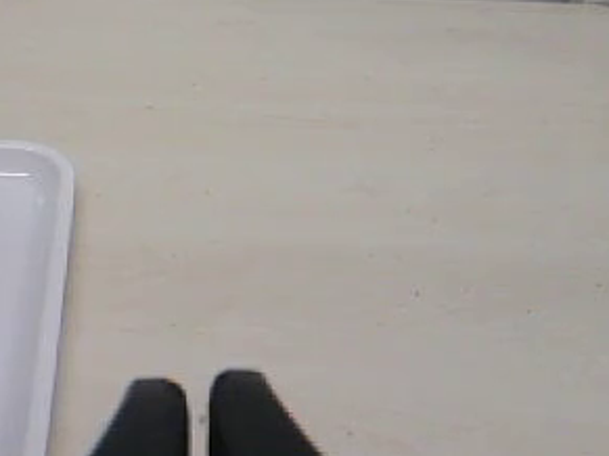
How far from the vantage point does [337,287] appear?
455 millimetres

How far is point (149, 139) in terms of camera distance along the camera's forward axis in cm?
53.4

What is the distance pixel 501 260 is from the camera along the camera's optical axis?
0.487 meters

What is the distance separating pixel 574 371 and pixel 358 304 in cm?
8.8

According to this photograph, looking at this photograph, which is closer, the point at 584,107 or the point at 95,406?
the point at 95,406

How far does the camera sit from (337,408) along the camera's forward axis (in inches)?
15.60

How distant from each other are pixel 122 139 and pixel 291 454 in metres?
0.450

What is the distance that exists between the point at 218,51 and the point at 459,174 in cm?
17.3

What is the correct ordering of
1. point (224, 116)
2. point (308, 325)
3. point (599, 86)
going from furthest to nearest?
point (599, 86) > point (224, 116) > point (308, 325)

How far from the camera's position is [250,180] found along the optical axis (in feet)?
1.684

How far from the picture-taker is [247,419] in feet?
0.337

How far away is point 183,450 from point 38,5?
594 mm

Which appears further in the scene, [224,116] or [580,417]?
[224,116]

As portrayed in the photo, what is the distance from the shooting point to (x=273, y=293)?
0.445 m

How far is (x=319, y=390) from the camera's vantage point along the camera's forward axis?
0.403 meters

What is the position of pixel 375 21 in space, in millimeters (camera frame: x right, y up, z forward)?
(45, 134, 682)

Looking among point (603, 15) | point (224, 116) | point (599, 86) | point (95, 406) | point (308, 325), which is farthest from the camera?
point (603, 15)

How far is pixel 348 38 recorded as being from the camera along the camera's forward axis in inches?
25.88

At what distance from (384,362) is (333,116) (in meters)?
0.194

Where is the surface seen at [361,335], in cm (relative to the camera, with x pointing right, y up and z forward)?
(2.3, -4.4, 43.2)

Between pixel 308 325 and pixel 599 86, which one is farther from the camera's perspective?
pixel 599 86

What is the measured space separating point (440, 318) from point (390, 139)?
0.145 metres

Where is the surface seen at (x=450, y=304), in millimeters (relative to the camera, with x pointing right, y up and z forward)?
(62, -33, 456)
